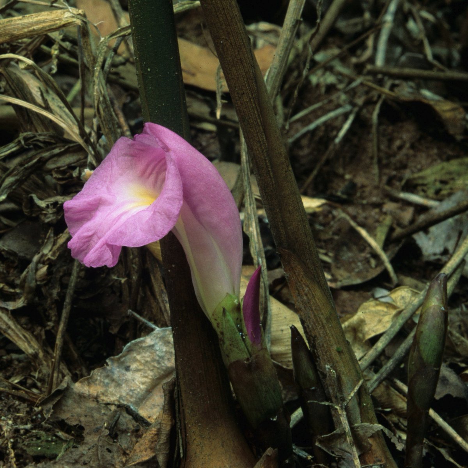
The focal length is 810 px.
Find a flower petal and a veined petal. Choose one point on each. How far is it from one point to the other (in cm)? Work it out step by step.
Flower petal: pixel (124, 202), depth ≈ 24.9 cm
Veined petal: pixel (205, 221), depth ≈ 25.6 cm
Gap across the image ≈ 2.5 cm
Depth gap = 25.6 - 24.9 = 0.7 cm
Total distance = √(gap across the image² + depth gap²) = √(2.5² + 0.7²) = 2.6 cm
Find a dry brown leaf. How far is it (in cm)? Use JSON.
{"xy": [135, 374], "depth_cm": 32.5}
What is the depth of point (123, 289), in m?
0.36
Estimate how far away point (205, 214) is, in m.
0.26
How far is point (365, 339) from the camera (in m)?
0.35
